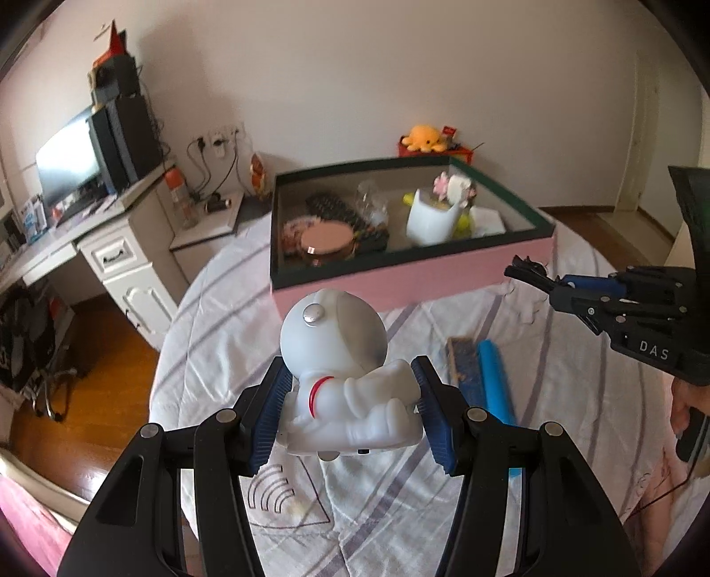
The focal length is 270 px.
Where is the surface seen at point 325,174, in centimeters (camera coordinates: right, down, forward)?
(-3.3, -16.7, 36.4)

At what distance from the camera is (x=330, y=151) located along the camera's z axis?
118.6cm

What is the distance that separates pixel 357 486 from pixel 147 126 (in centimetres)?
134.0

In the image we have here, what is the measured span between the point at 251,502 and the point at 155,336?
1.212 m

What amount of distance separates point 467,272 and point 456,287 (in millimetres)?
17

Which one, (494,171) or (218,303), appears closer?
(218,303)

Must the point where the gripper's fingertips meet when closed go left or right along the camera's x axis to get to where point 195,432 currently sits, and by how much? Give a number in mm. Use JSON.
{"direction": "left", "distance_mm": 45}

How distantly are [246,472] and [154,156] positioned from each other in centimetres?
129.4

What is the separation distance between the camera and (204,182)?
111.7cm

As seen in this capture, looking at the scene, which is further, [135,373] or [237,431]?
[135,373]

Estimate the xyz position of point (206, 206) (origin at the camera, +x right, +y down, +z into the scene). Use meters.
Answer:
(-0.623, -0.375, 1.048)

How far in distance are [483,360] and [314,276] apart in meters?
0.136

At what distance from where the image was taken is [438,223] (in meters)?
0.255

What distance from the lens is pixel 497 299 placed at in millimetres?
229

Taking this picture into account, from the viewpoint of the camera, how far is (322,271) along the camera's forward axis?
7.71 inches

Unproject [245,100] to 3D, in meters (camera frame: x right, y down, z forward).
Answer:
(-0.454, -0.845, 0.925)

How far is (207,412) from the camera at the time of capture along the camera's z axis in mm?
169

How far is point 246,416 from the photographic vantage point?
0.243 feet

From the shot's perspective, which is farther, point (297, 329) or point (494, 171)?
point (494, 171)

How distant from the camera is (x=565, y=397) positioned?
5.82 inches

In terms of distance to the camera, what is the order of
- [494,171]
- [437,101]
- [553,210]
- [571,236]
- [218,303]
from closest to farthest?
[218,303] < [571,236] < [437,101] < [494,171] < [553,210]

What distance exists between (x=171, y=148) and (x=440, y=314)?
4.480 ft

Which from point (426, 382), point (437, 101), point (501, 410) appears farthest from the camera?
point (437, 101)

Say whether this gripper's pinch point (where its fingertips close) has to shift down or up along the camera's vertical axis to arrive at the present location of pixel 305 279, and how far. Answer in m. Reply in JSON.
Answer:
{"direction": "up", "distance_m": 0.044}

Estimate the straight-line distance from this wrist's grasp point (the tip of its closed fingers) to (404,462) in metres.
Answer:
0.077

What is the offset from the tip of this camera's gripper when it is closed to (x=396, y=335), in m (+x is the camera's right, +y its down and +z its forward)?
(0.038, 0.000, 0.082)

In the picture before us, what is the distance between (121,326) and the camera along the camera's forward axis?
1211 millimetres
